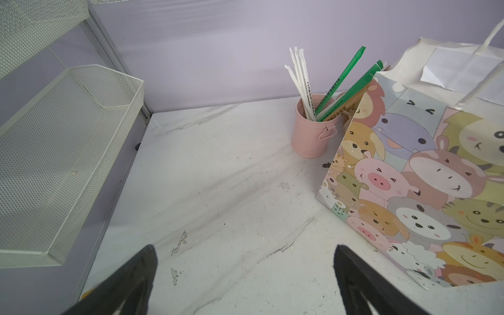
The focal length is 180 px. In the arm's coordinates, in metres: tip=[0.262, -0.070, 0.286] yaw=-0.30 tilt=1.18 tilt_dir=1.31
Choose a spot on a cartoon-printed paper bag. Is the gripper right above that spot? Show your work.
Cartoon-printed paper bag: at (413, 183)
Going straight down, the gripper lands at: (260, 300)
Error right in the image: about 0.180 m
Error up in the image: about 0.081 m
Image right, in the arm's axes = (cos(yaw), sin(yaw)) = (cos(-0.30), sin(-0.30)) = (0.955, -0.296)
Image up, in the arm's axes = (-sin(yaw), cos(yaw)) = (0.296, 0.955)
Move = error right * image right + error up * image up = 0.180 * (0.955, -0.296) + 0.081 * (0.296, 0.955) = (0.196, 0.024) m
New position = tip + move = (0.262, -0.070) + (0.196, 0.024) = (0.458, -0.046) m
Length of the move = sqrt(0.196^2 + 0.024^2) = 0.197 m
Lined up (within 0.02 m)? 0.197 >= 0.02, so no
